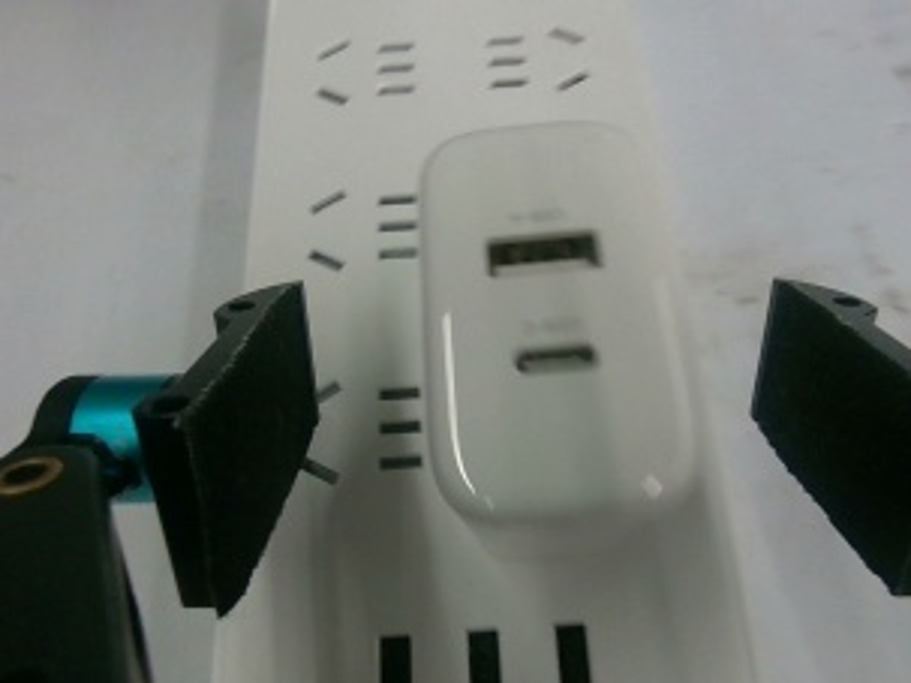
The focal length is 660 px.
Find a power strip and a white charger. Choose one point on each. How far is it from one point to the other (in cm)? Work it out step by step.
Power strip: pixel (392, 624), depth ~ 10.4 cm
White charger: pixel (560, 434), depth ~ 11.5 cm
Difference in the image plane ~ 4.1 cm
Depth difference = 11.5 - 10.4 = 1.1 cm
Total distance = sqrt(difference in the image plane**2 + depth difference**2) = sqrt(4.1**2 + 1.1**2) = 4.2 cm
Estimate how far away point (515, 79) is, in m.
0.146
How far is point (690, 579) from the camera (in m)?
0.106
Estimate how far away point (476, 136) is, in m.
0.139
